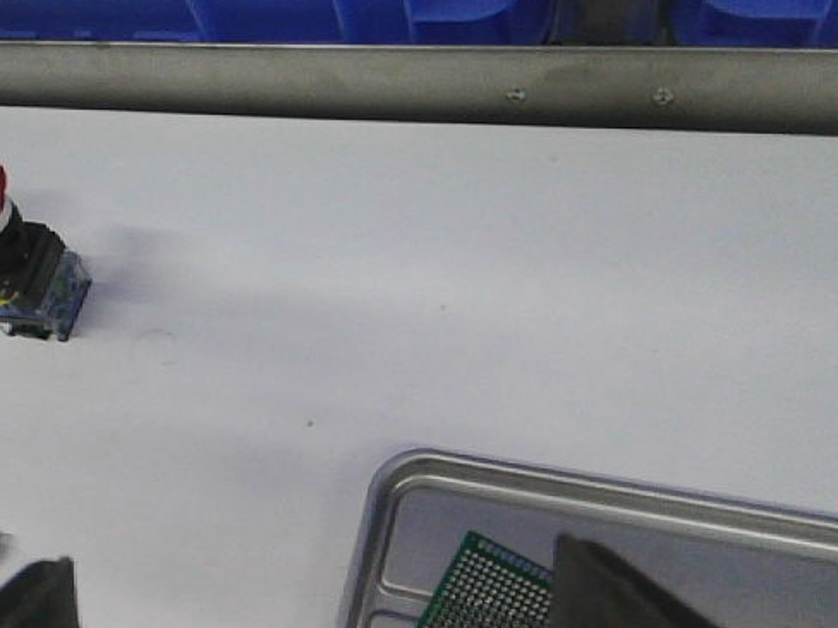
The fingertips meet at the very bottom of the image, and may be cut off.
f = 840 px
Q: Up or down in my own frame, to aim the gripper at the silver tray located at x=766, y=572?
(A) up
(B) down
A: B
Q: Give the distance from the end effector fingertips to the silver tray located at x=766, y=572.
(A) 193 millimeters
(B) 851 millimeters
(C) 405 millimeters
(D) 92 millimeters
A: A
